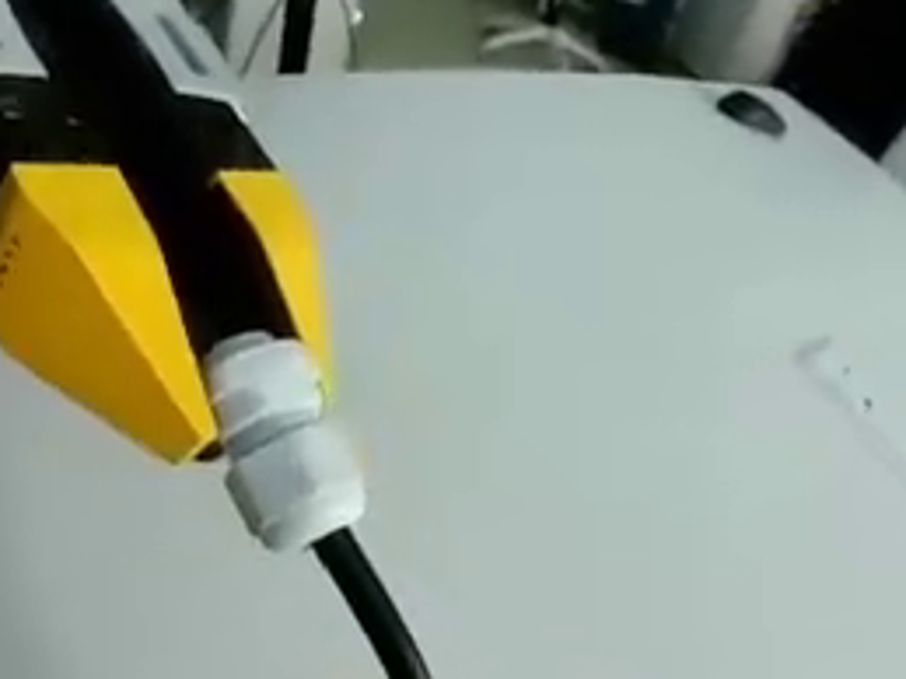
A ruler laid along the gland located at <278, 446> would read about three centimetres.
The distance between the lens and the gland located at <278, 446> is ten centimetres.
